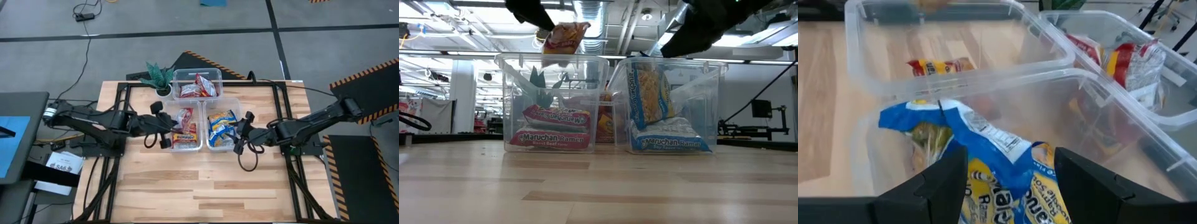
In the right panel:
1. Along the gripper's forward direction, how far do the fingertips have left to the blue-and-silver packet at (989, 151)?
About 0.020m.
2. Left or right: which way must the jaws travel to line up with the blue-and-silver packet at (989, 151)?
Left.
